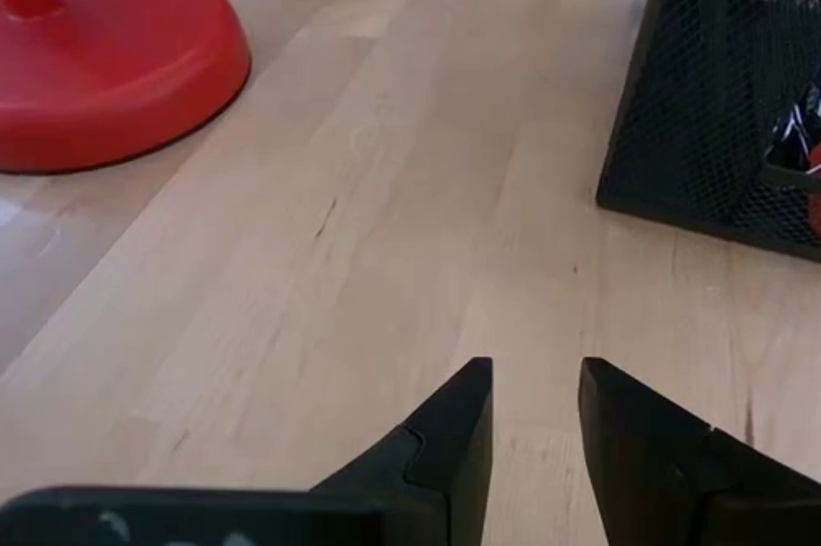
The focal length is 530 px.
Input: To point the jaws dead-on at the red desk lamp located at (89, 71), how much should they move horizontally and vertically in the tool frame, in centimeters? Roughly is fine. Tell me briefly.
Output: You'd move 18 centimeters left and 7 centimeters up.
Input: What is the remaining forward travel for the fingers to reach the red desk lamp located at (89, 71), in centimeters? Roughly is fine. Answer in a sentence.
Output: The axial distance from the jaws to the red desk lamp located at (89, 71) is 15 centimeters.
